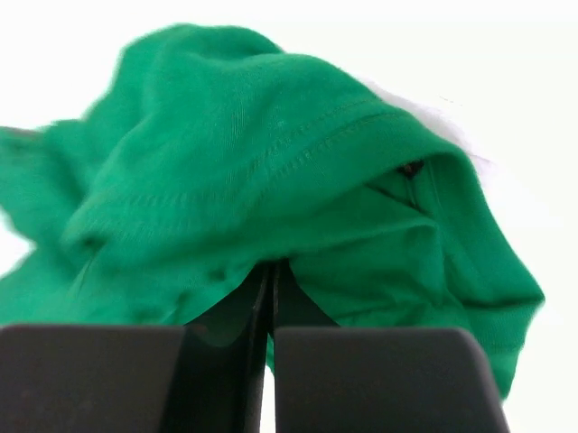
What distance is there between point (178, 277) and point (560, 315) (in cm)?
16.0

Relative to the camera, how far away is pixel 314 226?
12.8 cm

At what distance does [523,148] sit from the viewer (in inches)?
5.00

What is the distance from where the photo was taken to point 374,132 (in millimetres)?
122

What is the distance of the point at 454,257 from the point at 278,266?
70 millimetres

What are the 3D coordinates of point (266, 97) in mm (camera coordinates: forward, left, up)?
(124, 8, 44)

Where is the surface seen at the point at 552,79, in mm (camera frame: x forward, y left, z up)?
(115, -87, 47)

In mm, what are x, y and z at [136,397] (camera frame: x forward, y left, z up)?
(29, 13, -15)

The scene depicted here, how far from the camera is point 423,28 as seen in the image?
0.401 ft

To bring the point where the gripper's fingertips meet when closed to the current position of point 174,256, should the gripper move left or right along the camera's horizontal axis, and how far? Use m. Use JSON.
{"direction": "left", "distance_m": 0.038}

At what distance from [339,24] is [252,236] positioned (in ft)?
0.281

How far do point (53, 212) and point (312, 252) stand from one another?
0.150 m

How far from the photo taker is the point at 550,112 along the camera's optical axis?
119 mm

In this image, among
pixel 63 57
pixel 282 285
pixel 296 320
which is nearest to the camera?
pixel 296 320

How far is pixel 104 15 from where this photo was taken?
16.6cm

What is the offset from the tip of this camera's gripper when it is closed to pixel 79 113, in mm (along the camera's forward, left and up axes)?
(50, 113, 79)

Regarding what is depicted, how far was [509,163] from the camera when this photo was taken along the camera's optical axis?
0.429 ft

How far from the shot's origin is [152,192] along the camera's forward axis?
0.433ft

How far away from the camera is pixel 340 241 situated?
0.127 meters

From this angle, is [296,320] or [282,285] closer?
[296,320]

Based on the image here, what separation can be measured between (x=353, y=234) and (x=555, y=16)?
9.2 cm

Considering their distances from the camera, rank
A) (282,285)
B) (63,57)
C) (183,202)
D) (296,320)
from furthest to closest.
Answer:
(63,57) > (183,202) > (282,285) > (296,320)

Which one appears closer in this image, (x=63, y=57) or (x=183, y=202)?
(x=183, y=202)

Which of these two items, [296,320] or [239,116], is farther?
[239,116]

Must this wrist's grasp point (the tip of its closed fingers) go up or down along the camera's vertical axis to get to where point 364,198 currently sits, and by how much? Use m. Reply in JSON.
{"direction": "up", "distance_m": 0.026}

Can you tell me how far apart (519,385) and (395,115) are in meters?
0.148

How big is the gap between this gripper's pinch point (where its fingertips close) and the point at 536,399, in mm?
148
